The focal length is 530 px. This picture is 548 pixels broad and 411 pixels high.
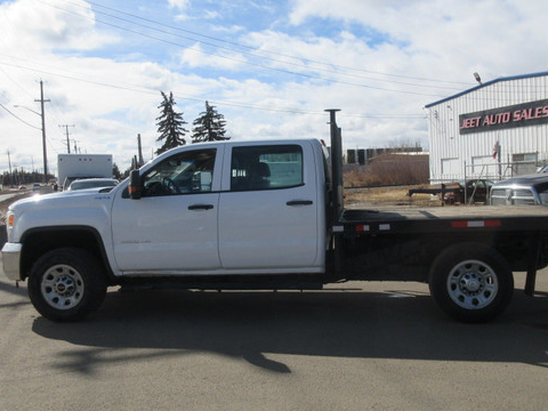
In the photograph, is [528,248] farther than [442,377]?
Yes

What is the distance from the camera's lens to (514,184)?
9.82m

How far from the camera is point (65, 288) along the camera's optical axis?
6.32 m

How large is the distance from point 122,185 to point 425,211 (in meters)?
3.75

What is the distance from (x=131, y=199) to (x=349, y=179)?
47430 mm

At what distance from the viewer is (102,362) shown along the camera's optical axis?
500cm

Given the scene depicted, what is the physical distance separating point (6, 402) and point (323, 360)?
259 cm

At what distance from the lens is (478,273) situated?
574 cm

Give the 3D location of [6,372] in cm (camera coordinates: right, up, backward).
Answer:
(-237, -148, -483)

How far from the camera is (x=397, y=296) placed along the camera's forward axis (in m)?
7.13

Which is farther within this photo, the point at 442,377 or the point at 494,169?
the point at 494,169

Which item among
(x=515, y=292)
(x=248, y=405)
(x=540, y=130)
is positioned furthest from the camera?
(x=540, y=130)

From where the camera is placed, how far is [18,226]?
631cm

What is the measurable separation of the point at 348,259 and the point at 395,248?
21.8 inches

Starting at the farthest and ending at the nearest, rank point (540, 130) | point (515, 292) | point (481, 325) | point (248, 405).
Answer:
point (540, 130) → point (515, 292) → point (481, 325) → point (248, 405)

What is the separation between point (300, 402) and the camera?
156 inches

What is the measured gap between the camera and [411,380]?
428 cm

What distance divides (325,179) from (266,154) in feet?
2.44

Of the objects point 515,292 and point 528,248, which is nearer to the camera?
point 528,248

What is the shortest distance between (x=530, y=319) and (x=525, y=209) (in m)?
1.43

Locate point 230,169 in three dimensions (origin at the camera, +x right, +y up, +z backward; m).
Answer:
(-0.50, 0.41, -6.12)

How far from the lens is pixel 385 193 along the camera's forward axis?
3121 centimetres

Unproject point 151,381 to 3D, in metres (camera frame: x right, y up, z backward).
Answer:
(-1.02, -1.47, -4.48)
